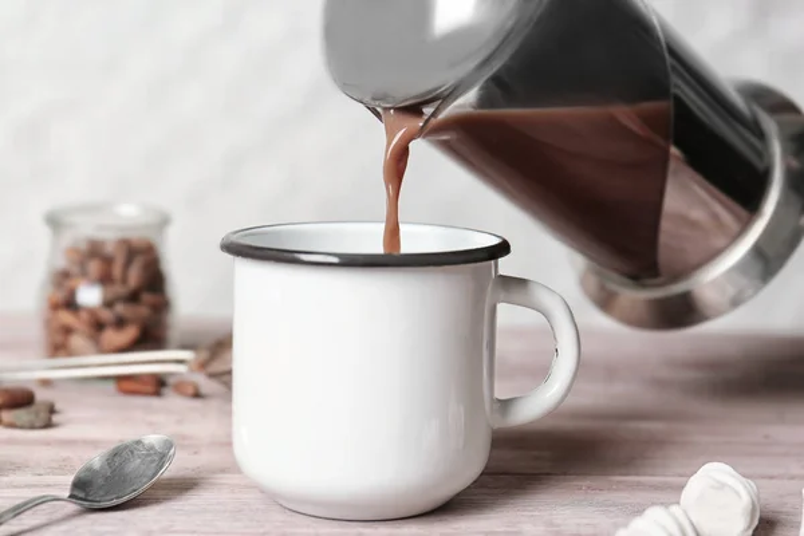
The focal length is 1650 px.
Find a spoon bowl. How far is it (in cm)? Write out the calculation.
Location: (122, 472)
Endpoints: (71, 499), (174, 445)
Span in the image = sqrt((174 - 71)^2 + (499 - 445)^2) = 116 px
Real span ≈ 4.0 cm
Distance from the camera = focal length * real span / span in the image = 1650 * 4.0 / 116 = 56.9 cm
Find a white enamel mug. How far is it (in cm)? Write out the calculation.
Location: (377, 365)
Endpoints: (235, 389), (575, 330)
Span in the image = sqrt((575 - 235)^2 + (389 - 330)^2) = 345 px
Real span ≈ 11.1 cm
Distance from the camera = focal length * real span / span in the image = 1650 * 11.1 / 345 = 53.1 cm
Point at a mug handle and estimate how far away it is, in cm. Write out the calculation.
Location: (560, 357)
Endpoints: (532, 421), (535, 282)
Span in the image = sqrt((535 - 532)^2 + (421 - 282)^2) = 139 px
Real span ≈ 4.8 cm
Distance from the camera = focal length * real span / span in the image = 1650 * 4.8 / 139 = 57.0 cm
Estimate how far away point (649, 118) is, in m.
0.616
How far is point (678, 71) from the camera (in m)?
0.626
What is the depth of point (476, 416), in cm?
54.7
